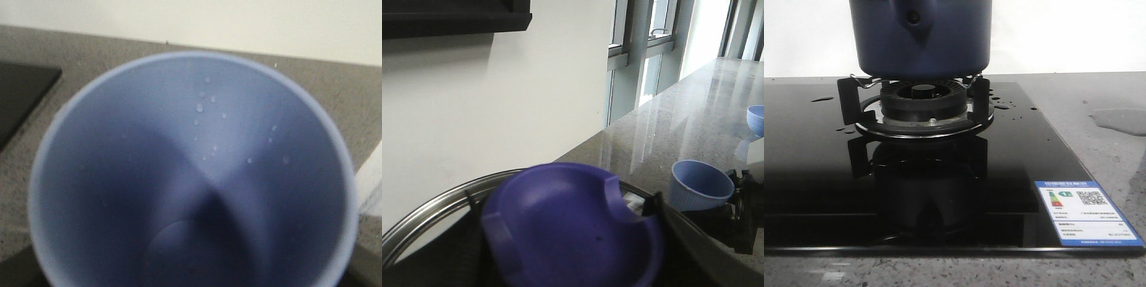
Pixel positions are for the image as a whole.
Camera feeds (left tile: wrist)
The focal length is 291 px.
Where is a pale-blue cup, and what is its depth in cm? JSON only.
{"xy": [191, 173], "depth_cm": 15.0}
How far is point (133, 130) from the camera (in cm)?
12.4
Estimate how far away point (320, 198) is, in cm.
9.3
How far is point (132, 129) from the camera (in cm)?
12.4
